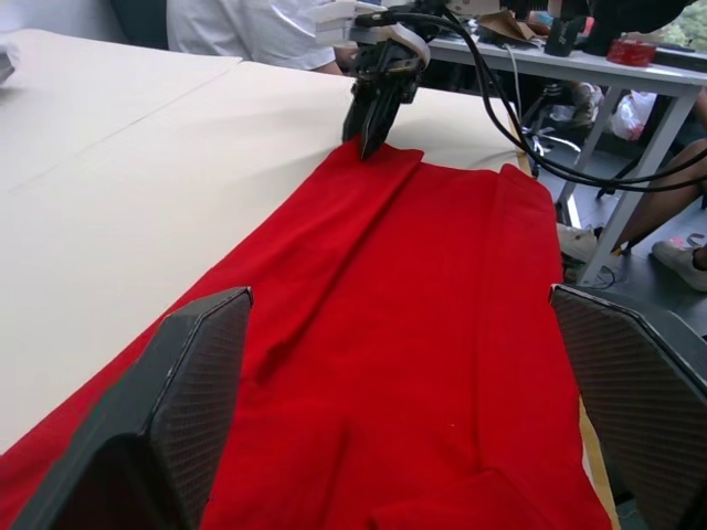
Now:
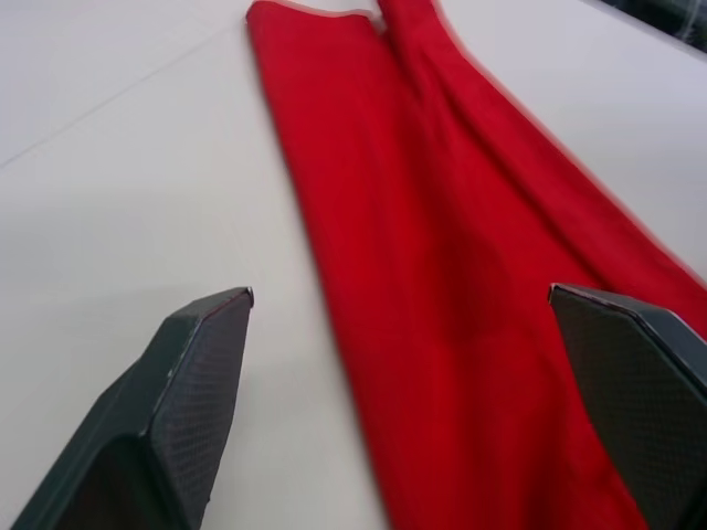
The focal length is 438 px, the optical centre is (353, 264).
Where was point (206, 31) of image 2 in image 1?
[80, 163]
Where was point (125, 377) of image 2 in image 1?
on the gripper
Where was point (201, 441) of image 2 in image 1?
on the gripper
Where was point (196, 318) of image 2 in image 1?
on the gripper
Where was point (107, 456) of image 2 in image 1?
on the gripper
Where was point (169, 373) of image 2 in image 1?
on the gripper
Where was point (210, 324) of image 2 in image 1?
on the gripper
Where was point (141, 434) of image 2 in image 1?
on the gripper
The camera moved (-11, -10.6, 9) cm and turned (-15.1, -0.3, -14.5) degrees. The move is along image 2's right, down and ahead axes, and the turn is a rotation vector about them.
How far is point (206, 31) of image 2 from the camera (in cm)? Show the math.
Match in image 1: (80, 163)
Lens distortion: small
Without the rotation = (80, 163) rotated by (15.1, 0.3, 14.5) degrees = (102, -45)
Parallax in x = 102 - 206 = -104 px
Pixels from centre = 102 - 353 = -251 px
Depth = (focal length · move right - pixels from centre · move ahead) / parallax = (438 · (-11) - (-251) · 9) / (-104) = (-4818 - (-2259)) / (-104) = -2559 / (-104) = 24.6 cm
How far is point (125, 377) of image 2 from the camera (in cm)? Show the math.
Match in image 1: it moves with the camera, so can't triangulate
Depth by eye ≈ 6.3 cm
